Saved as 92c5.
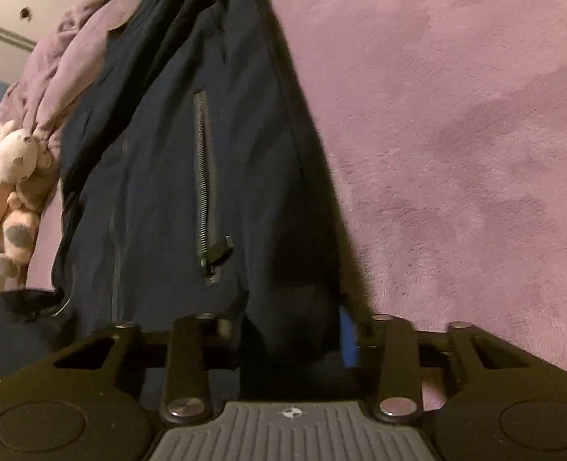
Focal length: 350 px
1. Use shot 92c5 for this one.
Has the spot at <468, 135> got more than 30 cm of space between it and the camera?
No
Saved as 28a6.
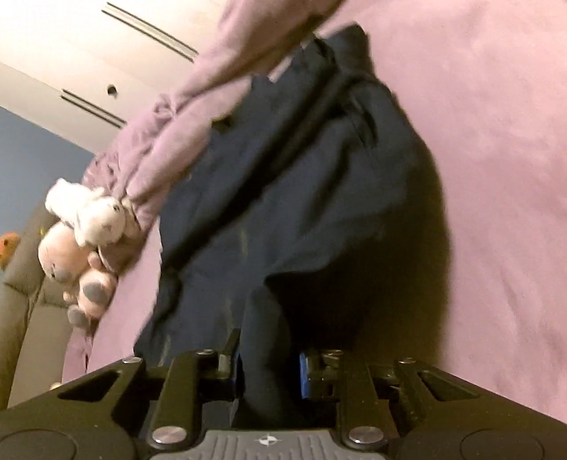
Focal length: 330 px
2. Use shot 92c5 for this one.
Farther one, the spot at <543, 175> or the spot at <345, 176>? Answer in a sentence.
Between the spot at <543, 175> and the spot at <345, 176>, the object deeper in the scene is the spot at <345, 176>.
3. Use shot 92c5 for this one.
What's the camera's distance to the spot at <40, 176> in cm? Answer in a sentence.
From where the picture was taken, the spot at <40, 176> is about 94.6 cm away.
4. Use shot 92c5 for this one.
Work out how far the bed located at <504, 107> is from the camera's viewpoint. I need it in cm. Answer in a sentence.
Relative to the camera, the bed located at <504, 107> sits at a depth of 11.1 cm.
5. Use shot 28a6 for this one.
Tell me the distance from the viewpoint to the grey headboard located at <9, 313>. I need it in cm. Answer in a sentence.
Judging by eye, the grey headboard located at <9, 313> is 122.3 cm from the camera.
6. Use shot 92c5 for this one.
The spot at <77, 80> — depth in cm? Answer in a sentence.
The distance from the camera to the spot at <77, 80> is 75.2 cm.
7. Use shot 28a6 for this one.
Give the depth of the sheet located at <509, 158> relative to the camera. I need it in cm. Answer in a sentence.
The sheet located at <509, 158> has a depth from the camera of 17.9 cm.
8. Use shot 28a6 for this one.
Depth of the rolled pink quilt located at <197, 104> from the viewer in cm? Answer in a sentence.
The rolled pink quilt located at <197, 104> has a depth from the camera of 80.6 cm.
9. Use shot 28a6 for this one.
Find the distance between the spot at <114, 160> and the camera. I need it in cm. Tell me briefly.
The spot at <114, 160> is at a depth of 135.3 cm.
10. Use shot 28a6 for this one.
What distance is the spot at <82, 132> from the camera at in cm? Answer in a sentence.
Relative to the camera, the spot at <82, 132> sits at a depth of 235.4 cm.
